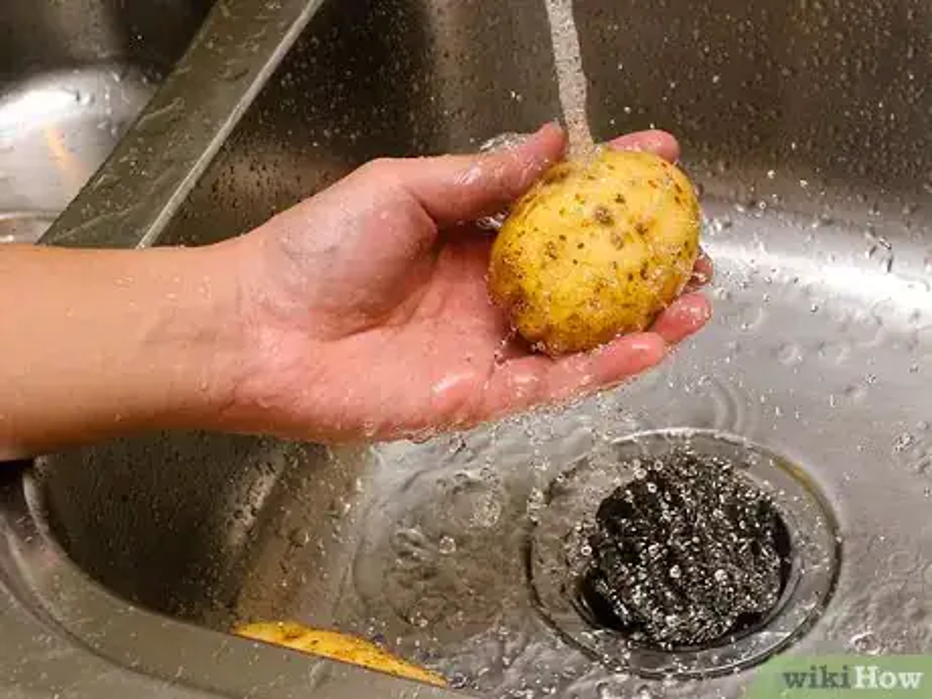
Q: point x=43, y=96 vs the sink drain, which is further away
A: point x=43, y=96
Q: How far from the camera would you say the drain strainer is?
A: 69.7 centimetres
Q: So how far is the drain strainer located at x=746, y=633 from the sink drain located at x=706, y=556?
A: 3.3 centimetres
Q: From this vantage point, how far off is point x=888, y=361?
A: 77.9 centimetres
Q: Which has more distance from the camera: point x=560, y=211 or point x=404, y=473?
A: point x=404, y=473
